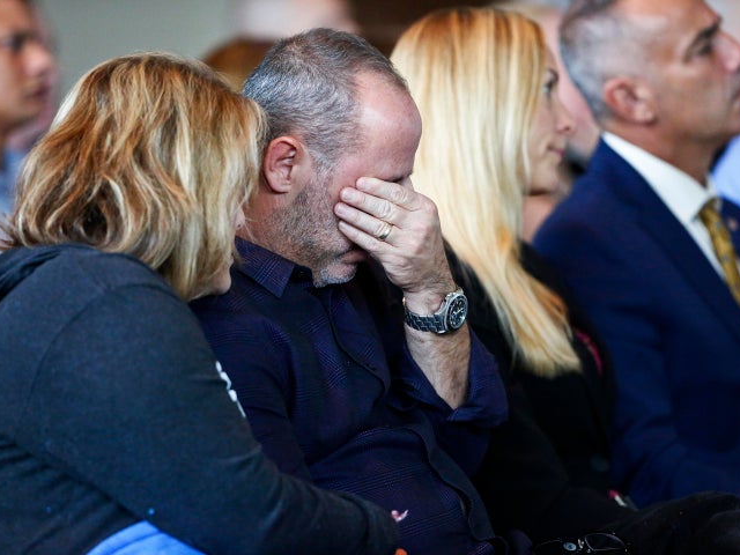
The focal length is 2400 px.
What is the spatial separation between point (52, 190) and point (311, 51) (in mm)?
733

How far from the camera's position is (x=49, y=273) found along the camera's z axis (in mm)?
2717

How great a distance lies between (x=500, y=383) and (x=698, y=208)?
2250mm

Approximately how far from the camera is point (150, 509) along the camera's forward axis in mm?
2727

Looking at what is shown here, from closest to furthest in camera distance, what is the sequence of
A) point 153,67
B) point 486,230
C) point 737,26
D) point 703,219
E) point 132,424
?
point 132,424 < point 153,67 < point 486,230 < point 703,219 < point 737,26

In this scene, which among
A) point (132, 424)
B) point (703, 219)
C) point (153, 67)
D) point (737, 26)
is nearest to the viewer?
point (132, 424)

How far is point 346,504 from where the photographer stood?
2.93 m

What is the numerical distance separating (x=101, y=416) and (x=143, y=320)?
0.38ft

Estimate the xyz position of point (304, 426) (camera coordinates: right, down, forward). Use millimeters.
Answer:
(-90, 206, 3324)

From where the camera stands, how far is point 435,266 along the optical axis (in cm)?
366

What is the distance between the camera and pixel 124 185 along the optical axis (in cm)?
289

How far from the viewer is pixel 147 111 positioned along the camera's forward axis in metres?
2.99

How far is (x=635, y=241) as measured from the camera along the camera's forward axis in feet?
18.6

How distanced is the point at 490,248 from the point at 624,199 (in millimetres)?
1101

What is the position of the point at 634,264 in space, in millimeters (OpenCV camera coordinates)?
(614, -31, 5590)

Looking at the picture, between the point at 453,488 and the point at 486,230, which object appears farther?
the point at 486,230

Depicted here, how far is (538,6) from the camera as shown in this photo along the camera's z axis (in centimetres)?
834

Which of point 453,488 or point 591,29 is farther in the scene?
point 591,29

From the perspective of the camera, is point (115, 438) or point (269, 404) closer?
point (115, 438)

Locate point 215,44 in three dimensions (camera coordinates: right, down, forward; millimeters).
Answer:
(-583, -881, 9075)

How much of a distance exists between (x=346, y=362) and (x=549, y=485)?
96 centimetres

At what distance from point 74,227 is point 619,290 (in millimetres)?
2777

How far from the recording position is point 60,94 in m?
7.88
